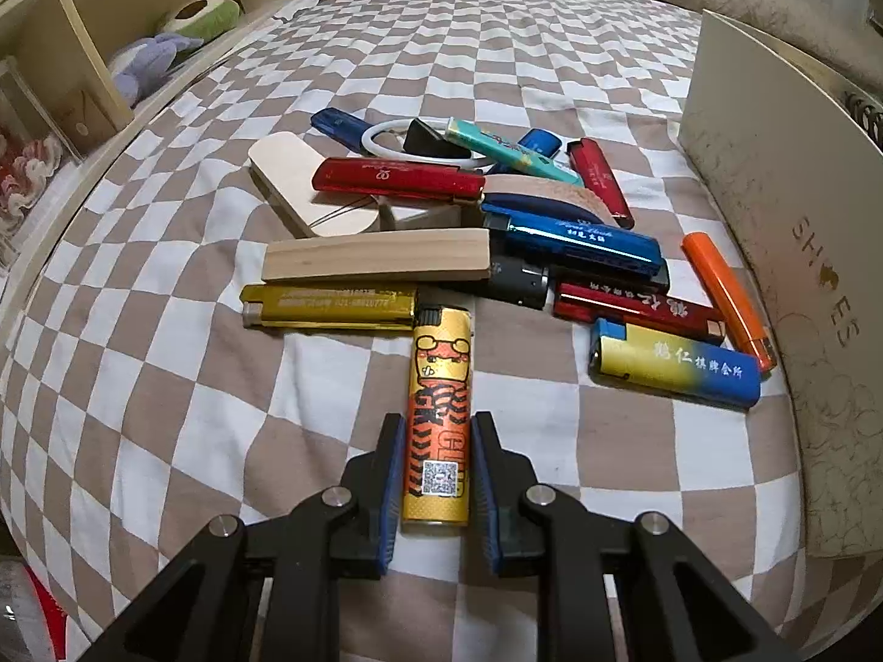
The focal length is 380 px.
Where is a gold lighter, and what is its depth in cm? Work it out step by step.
Position in the image: (330, 307)
Edge pixels: (329, 286), (329, 329)
Apparent size = 329 - 286 = 43 px
Real size: about 1.7 cm
Depth = focal length * real size / apparent size = 380 * 1.7 / 43 = 15.0 cm
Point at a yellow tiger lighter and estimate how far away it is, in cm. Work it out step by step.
Position in the image: (440, 412)
Edge pixels: (406, 413), (469, 416)
Apparent size = sqrt((469 - 406)^2 + (416 - 413)^2) = 63 px
Real size: about 2.0 cm
Depth = focal length * real size / apparent size = 380 * 2.0 / 63 = 12.1 cm
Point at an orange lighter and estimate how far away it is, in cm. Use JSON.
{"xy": [728, 293], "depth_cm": 13.9}
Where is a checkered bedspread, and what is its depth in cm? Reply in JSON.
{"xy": [194, 388], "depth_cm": 13.6}
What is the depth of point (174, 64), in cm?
40.1
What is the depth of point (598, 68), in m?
0.291
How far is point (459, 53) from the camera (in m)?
0.314
